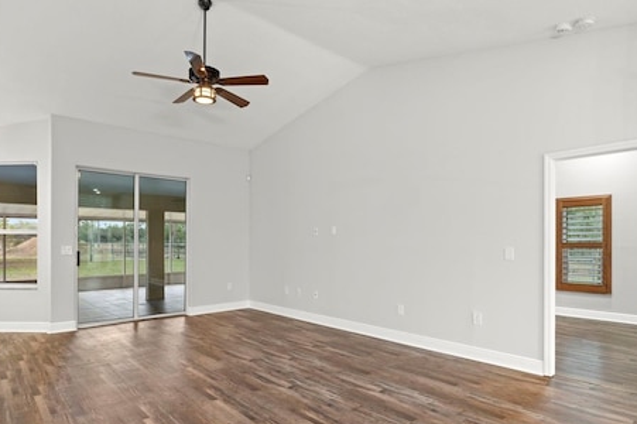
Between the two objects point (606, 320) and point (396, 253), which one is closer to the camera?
point (396, 253)

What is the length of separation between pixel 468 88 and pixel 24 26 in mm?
4740

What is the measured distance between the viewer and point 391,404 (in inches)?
124

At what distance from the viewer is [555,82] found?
417cm

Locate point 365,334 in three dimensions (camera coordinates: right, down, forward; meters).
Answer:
(0.66, 1.77, 5.50)

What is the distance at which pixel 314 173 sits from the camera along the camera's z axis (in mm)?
6554

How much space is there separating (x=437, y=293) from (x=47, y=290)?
17.7ft

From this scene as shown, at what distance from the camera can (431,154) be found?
5.04 metres

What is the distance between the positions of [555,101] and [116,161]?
234 inches

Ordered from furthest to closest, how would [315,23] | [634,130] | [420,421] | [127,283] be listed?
[127,283] > [315,23] > [634,130] > [420,421]

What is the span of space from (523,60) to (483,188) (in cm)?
137

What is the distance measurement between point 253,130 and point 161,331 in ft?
12.3

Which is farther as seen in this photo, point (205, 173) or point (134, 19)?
point (205, 173)

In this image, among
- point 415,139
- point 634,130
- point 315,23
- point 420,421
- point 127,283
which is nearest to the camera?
point 420,421

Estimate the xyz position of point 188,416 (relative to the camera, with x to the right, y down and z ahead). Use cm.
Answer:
(-101, 158, 284)

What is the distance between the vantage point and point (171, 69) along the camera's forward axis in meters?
4.92

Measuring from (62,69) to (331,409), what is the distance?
4.84m

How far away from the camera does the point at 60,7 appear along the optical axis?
374 centimetres

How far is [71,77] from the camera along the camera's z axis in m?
4.80

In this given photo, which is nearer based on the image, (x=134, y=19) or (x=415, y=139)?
(x=134, y=19)

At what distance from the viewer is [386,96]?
5.56 metres

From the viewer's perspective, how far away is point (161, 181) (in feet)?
22.2

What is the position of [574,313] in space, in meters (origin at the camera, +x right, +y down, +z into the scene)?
(4.45, 1.80, 6.98)
